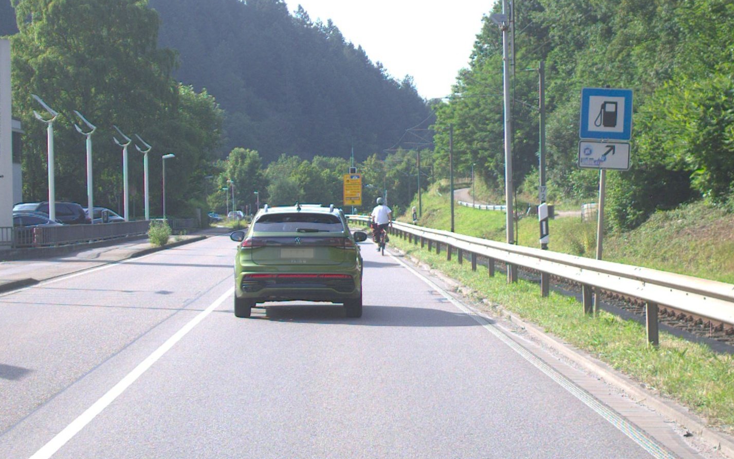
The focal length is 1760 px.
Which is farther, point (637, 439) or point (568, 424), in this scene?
point (568, 424)

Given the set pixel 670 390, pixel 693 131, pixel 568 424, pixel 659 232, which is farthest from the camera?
pixel 659 232

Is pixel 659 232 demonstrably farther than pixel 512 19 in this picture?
Yes

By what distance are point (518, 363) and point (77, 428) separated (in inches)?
247

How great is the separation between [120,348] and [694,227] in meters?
45.7

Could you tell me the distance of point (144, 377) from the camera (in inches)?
602

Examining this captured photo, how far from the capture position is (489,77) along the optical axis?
243ft

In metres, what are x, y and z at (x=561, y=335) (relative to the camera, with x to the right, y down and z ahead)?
(2.18, 1.18, 19.80)

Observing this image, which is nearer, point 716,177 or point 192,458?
point 192,458

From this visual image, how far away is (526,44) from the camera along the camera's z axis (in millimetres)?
29303

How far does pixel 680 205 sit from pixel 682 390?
5614 cm

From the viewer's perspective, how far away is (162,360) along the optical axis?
1695 centimetres

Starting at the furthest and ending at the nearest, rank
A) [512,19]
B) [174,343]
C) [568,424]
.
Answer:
[512,19]
[174,343]
[568,424]

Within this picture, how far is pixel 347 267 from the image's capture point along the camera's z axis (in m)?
22.4

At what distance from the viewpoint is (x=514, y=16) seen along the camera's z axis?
29087mm

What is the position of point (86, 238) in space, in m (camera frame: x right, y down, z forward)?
(-8.56, 0.27, 53.72)

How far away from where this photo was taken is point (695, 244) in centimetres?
5848

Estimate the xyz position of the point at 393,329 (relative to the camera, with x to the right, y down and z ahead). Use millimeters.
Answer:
(331, 1203, 21453)

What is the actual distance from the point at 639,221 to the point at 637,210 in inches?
18.7

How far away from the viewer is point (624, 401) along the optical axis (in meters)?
13.9

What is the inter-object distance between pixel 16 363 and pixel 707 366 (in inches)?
255

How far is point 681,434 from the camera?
1182cm

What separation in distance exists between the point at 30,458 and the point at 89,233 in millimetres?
44107
